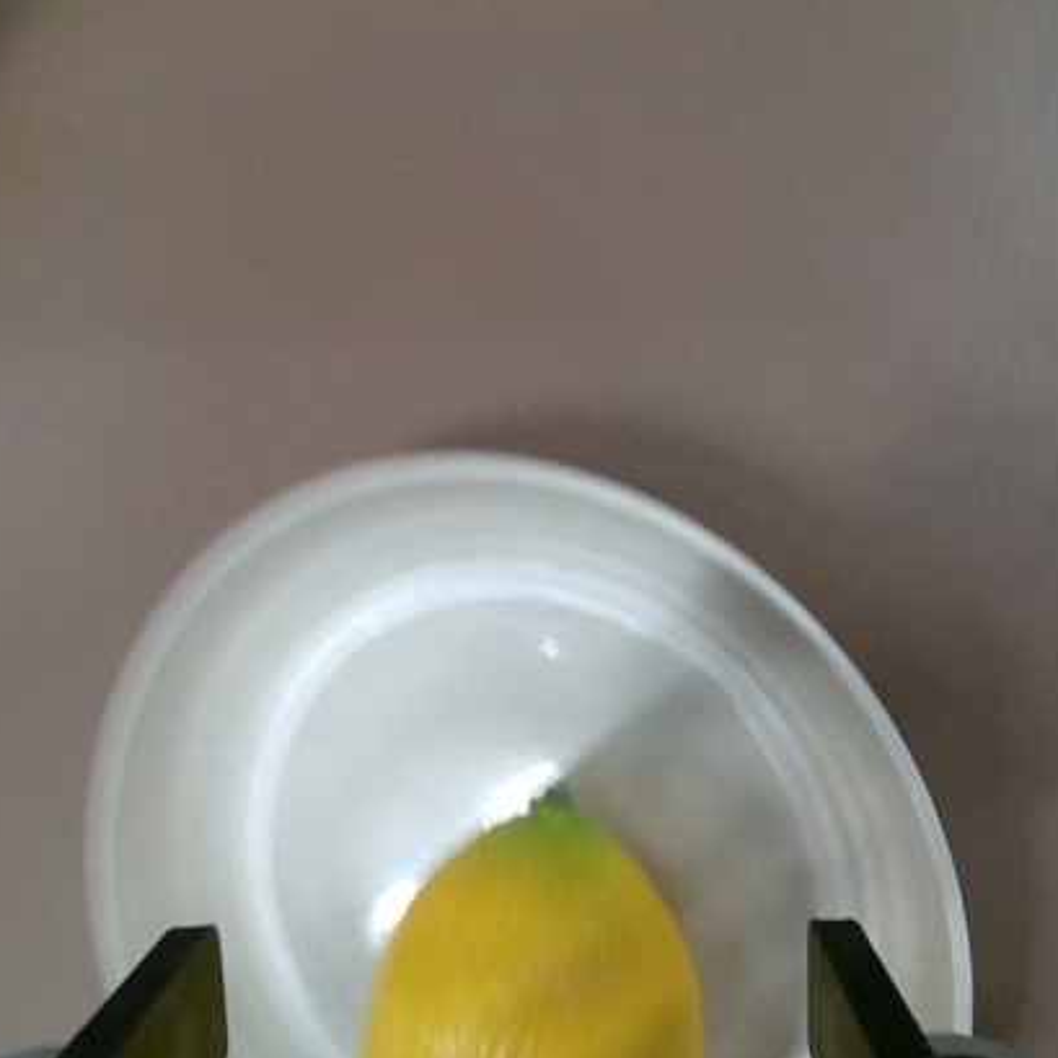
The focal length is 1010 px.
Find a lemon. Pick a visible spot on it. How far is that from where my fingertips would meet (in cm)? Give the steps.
Where the fingertips would meet: at (519, 937), depth ≈ 16.4 cm
Lemon: at (531, 1048), depth ≈ 16.3 cm
Ahead = object depth - fingertip depth = 16.3 - 16.4 = -0.1 cm
Right of the fingertips ≈ 0.2 cm
Down from the fingertips ≈ 1.8 cm
Distance = √(ahead² + right² + down²) = √((-0.1)² + 0.2² + 1.8²) = 1.8 cm
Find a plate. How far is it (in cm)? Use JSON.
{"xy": [433, 635], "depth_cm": 21.1}
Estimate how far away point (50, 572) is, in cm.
26.2
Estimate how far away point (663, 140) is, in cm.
19.9
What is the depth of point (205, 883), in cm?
23.1
